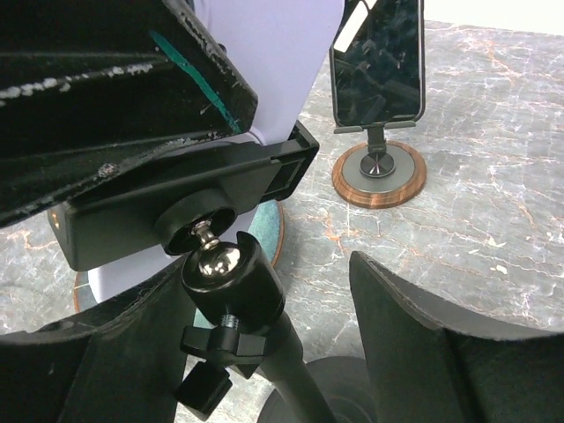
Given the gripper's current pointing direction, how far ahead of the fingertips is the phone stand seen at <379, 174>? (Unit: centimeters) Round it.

approx. 17 centimeters

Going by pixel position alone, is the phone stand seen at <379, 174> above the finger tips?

yes

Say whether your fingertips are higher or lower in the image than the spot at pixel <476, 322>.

higher

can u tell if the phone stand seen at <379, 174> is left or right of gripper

right

